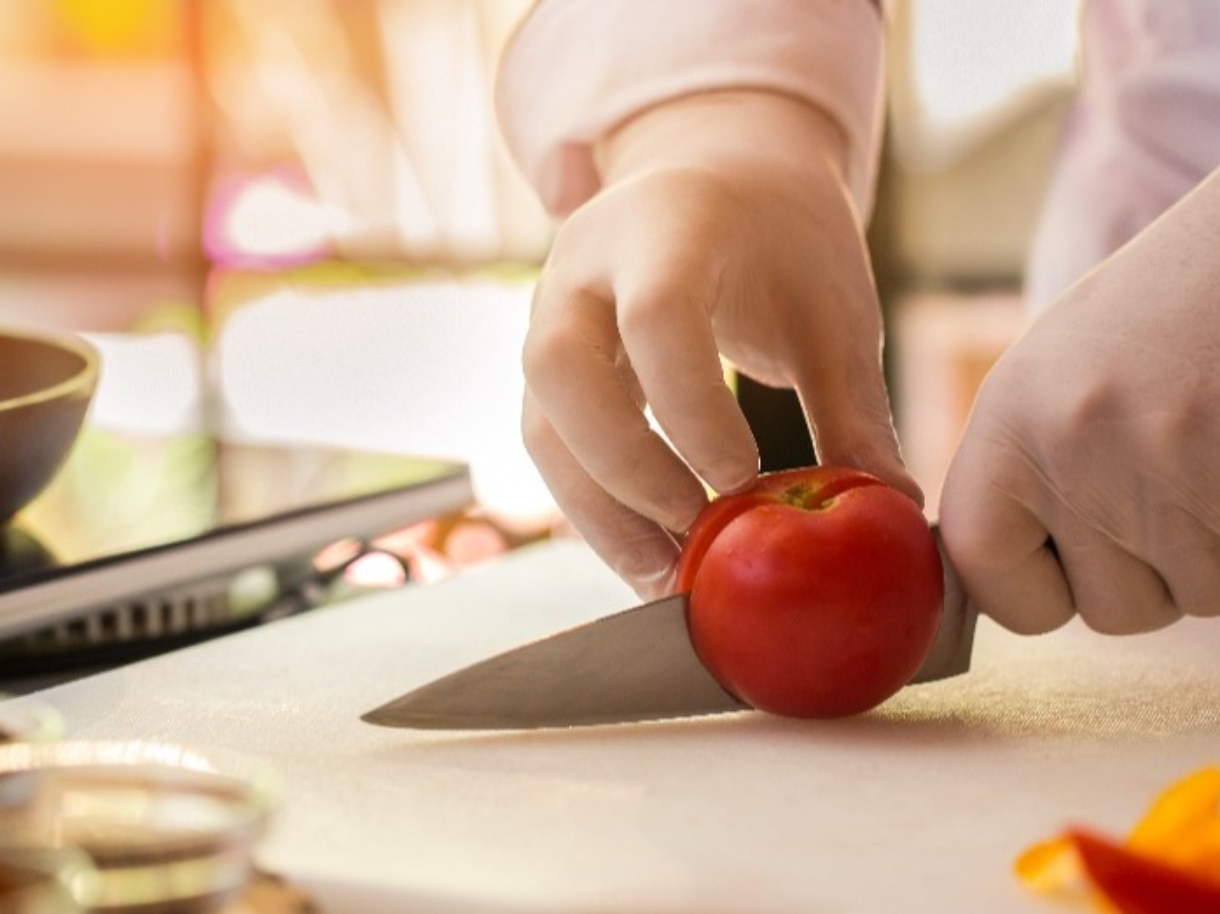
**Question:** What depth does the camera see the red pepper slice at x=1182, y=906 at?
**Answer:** approx. 25.9 inches

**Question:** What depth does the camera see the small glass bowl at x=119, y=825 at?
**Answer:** approx. 24.4 inches

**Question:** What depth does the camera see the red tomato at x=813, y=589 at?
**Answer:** approx. 33.1 inches

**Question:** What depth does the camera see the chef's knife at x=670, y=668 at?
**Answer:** approx. 33.8 inches

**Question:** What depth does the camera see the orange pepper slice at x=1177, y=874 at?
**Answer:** approx. 26.0 inches

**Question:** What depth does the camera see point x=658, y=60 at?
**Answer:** approx. 41.0 inches

